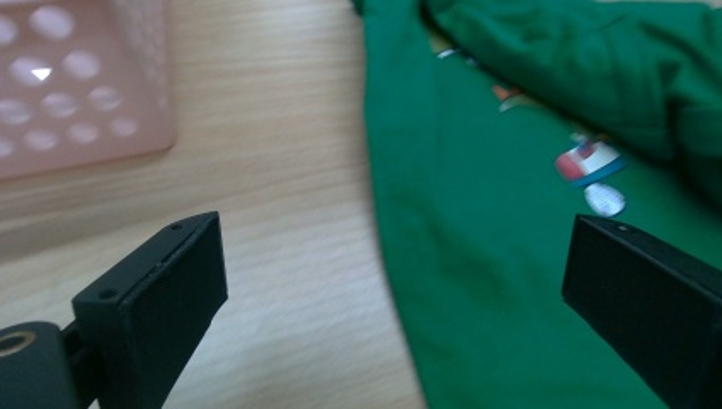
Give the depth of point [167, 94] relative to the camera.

about 0.178 m

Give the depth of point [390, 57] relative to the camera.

about 0.196 m

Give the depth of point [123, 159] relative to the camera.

about 0.170 m

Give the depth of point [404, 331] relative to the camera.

about 0.140 m

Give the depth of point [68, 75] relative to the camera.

about 0.127 m

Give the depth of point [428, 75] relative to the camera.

about 0.195 m

